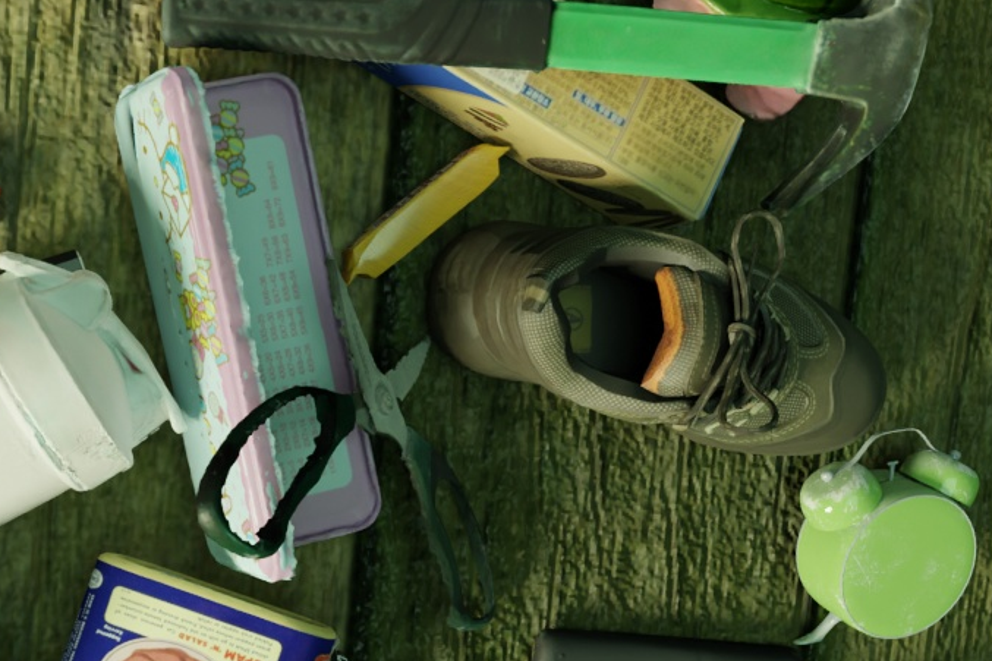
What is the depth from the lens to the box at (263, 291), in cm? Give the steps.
Edges: (186, 67), (290, 577)
True size across the line of sight ≈ 22.3 cm
Size in the image = √((290 - 186)² + (577 - 67)²) = 520 px
Focal length ≈ 1340 px
Depth = focal length × true size / size in the image = 1340 × 22.3 / 520 = 57.5 cm
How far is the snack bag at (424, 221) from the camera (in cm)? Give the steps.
Edges: (343, 278), (505, 146)
True size across the line of sight ≈ 9.7 cm
Size in the image = √((505 - 343)² + (278 - 146)²) = 209 px
Depth = focal length × true size / size in the image = 1340 × 9.7 / 209 = 62.2 cm
